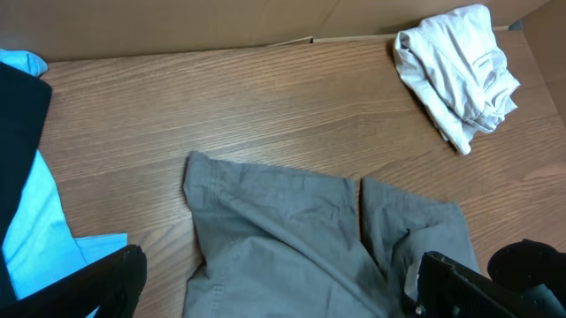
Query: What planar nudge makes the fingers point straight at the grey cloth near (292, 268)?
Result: 12mm to the right; 260mm down.
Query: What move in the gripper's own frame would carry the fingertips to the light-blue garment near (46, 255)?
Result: 276mm to the left; 173mm down; 175mm forward.
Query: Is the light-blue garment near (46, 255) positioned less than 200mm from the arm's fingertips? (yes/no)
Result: No.
